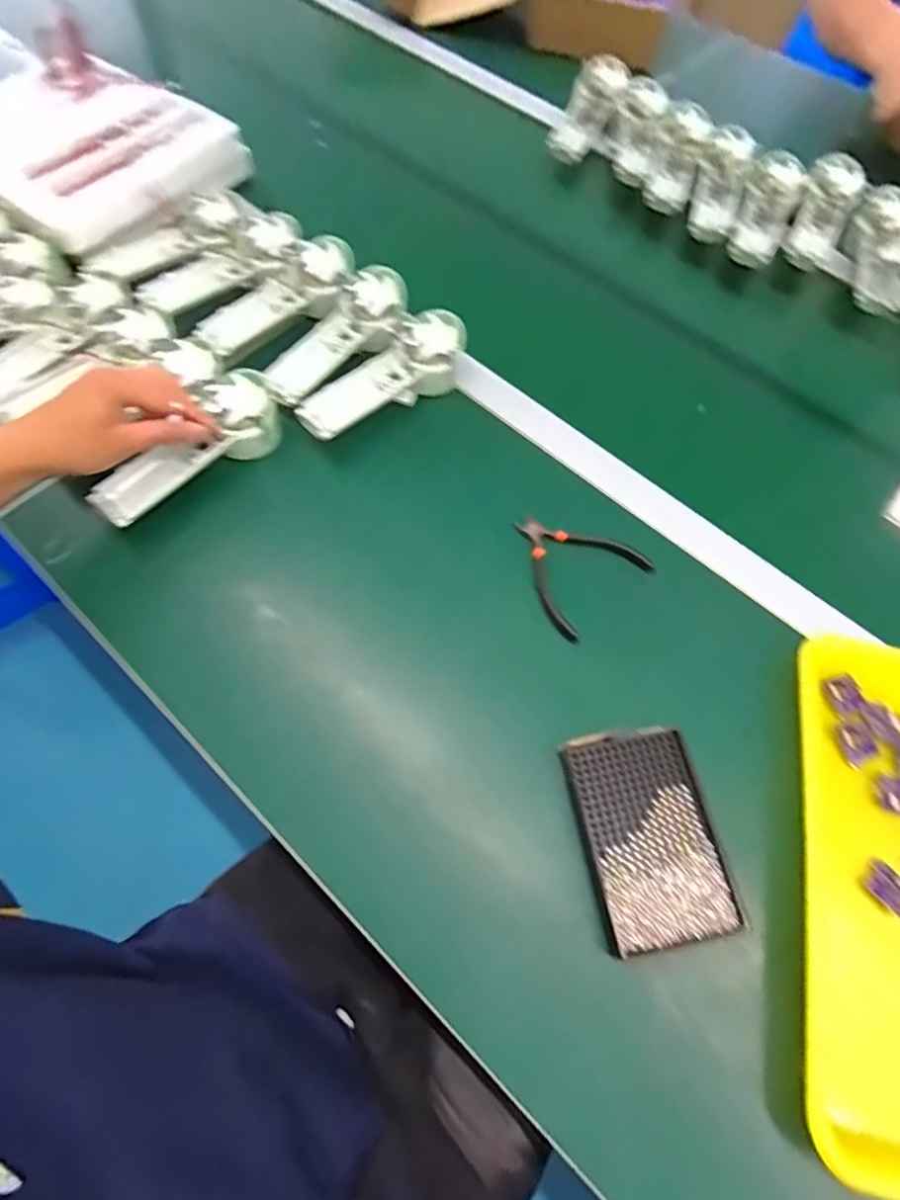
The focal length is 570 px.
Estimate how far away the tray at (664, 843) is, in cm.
39.5
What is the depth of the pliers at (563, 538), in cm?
49.0
